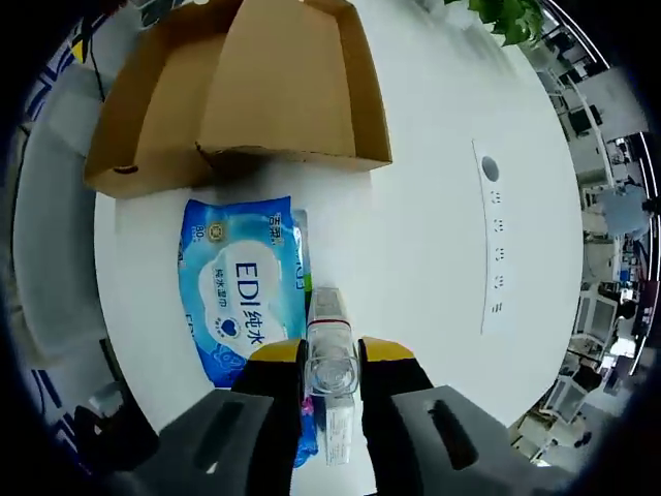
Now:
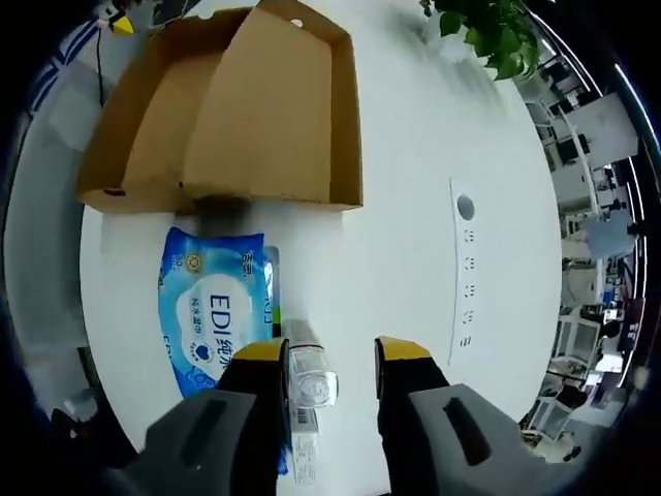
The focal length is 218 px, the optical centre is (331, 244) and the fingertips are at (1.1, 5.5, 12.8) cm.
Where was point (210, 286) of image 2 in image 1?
[235, 254]
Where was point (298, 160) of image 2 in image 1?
[320, 118]
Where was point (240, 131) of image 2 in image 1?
[256, 93]
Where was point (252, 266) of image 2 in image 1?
[280, 228]
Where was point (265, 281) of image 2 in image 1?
[296, 244]
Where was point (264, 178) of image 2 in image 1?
[287, 136]
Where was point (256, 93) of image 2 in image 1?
[267, 60]
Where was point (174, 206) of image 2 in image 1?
[189, 179]
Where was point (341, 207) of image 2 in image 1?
[368, 165]
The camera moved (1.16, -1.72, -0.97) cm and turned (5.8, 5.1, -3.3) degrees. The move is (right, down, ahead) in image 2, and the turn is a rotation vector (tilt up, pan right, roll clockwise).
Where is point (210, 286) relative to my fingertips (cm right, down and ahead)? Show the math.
Match in image 1: (235, 254)
Lens distortion: too large to triangulate
Depth ~ 16.4 cm
Right of the camera ~ -10.4 cm
Down from the camera ~ 3.7 cm
From the fingertips = (right, down, depth) - fingertips = (-10.4, 3.7, 16.4) - (1.1, 5.5, 12.8) = (-11.5, -1.8, 3.6) cm
Between the fingers? no
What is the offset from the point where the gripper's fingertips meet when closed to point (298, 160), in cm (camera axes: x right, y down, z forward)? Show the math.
Match in image 1: (320, 118)
Lens distortion: too large to triangulate
Depth ~ 20.4 cm
Right of the camera ~ -3.2 cm
Down from the camera ~ -8.3 cm
From the fingertips = (right, down, depth) - fingertips = (-3.2, -8.3, 20.4) - (1.1, 5.5, 12.8) = (-4.3, -13.8, 7.6) cm
Between the fingers? no
